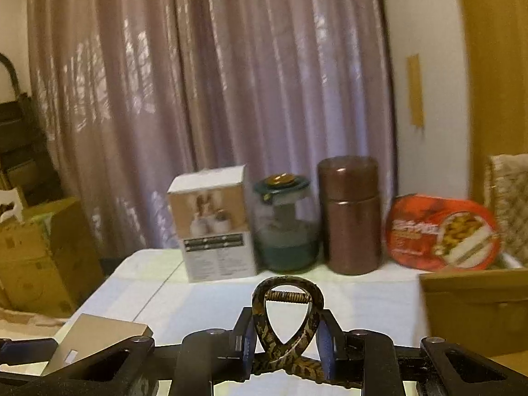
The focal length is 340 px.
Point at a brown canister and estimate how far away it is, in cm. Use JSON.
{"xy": [347, 179], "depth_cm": 54.1}
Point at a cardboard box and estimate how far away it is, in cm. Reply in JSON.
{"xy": [46, 260], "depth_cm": 98.6}
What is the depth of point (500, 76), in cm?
51.4
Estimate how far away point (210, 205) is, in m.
0.571
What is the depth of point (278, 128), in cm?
140.9
